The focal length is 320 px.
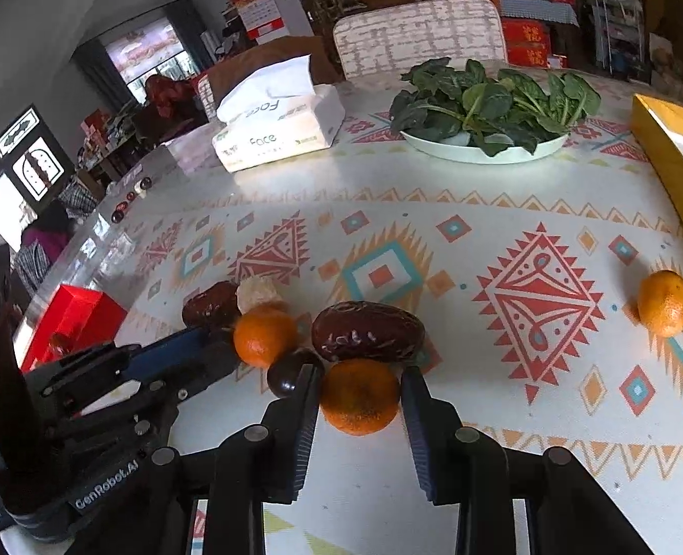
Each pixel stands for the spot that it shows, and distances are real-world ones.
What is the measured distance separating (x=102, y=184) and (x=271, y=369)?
184.29 inches

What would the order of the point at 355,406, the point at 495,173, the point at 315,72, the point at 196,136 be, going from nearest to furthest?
1. the point at 355,406
2. the point at 495,173
3. the point at 196,136
4. the point at 315,72

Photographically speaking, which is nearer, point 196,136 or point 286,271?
point 286,271

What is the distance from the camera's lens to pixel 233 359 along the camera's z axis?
0.15m

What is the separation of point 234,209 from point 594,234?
1.010 ft

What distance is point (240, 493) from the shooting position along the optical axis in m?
0.05

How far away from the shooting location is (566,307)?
5.02 inches

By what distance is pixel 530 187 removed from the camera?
7.36 inches

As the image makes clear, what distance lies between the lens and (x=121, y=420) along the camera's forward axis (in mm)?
94

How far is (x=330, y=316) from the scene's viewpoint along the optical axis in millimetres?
141

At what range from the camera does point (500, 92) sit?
17.5 cm

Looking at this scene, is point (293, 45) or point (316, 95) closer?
point (316, 95)

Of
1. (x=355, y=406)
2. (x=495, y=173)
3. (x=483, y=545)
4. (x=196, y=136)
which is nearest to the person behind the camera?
(x=483, y=545)

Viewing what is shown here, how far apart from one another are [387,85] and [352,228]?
0.34m

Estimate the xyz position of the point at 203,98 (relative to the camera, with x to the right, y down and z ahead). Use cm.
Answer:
(-45.7, -59.0, 83.8)

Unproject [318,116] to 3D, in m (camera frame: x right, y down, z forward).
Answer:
(-0.024, -0.163, 0.288)

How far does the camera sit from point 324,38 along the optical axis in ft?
2.14

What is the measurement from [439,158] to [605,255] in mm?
154

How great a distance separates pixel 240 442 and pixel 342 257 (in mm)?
145

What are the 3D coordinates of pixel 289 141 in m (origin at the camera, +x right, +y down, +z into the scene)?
(-0.056, -0.144, 0.308)

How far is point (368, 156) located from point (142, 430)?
0.889 ft

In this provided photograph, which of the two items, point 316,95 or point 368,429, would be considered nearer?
point 368,429

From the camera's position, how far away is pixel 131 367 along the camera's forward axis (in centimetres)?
13.9
